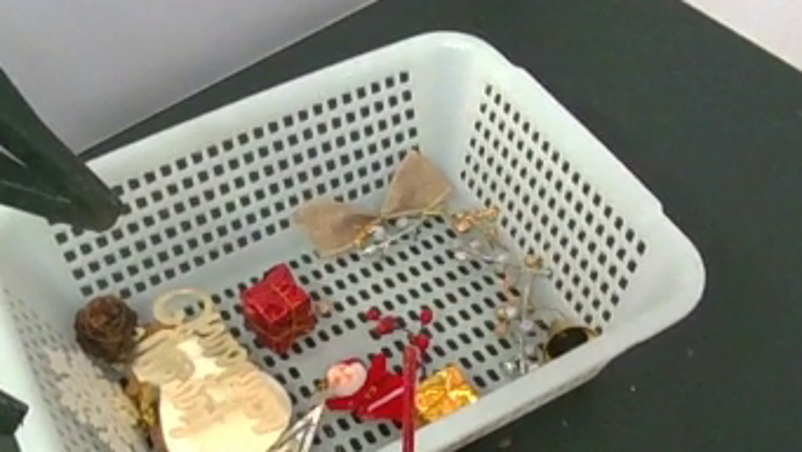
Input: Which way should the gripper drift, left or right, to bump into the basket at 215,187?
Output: left
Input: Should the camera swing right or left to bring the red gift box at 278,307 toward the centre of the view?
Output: left
